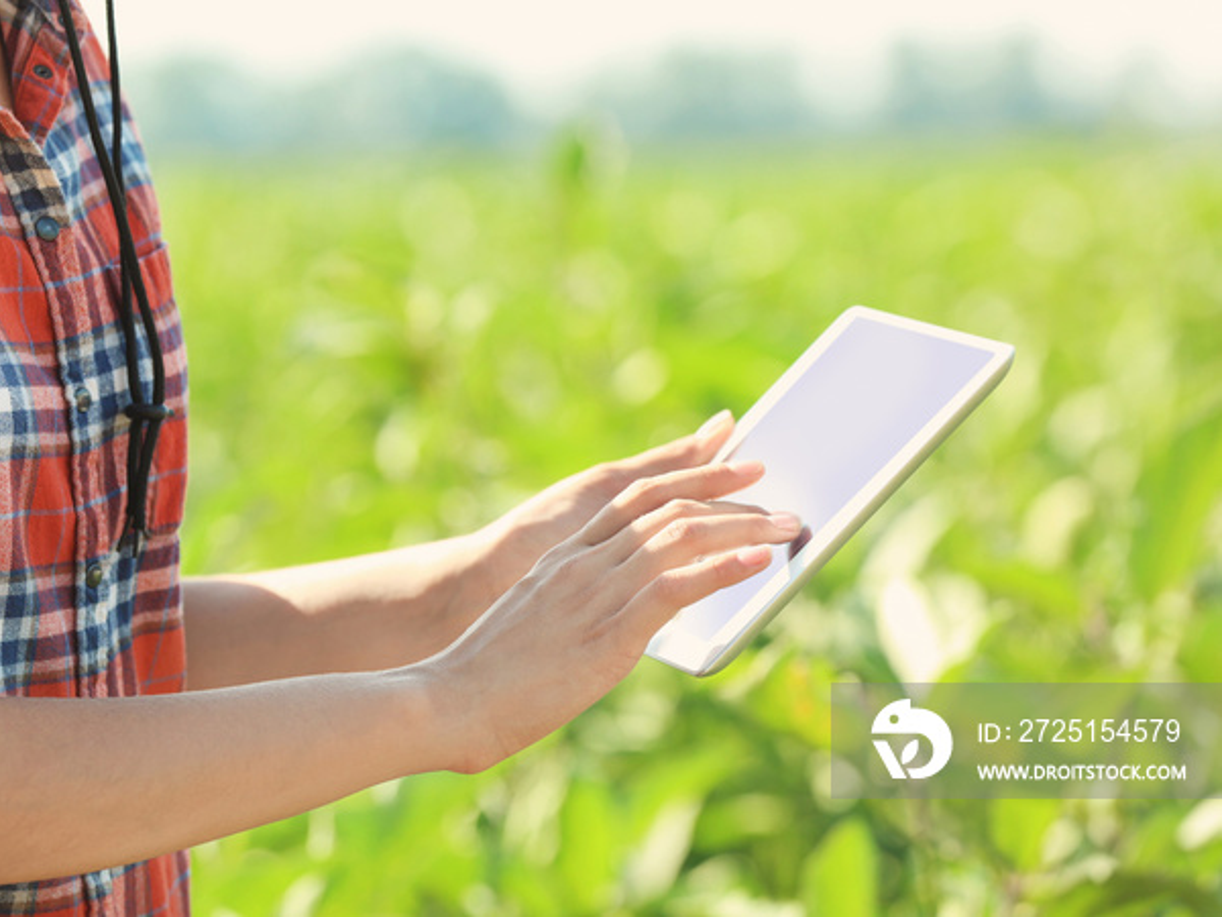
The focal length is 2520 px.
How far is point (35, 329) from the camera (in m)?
1.092
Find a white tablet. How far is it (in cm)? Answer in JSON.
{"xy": [836, 457], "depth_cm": 117.8}
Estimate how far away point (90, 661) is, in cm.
111.8
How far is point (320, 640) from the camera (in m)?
1.285
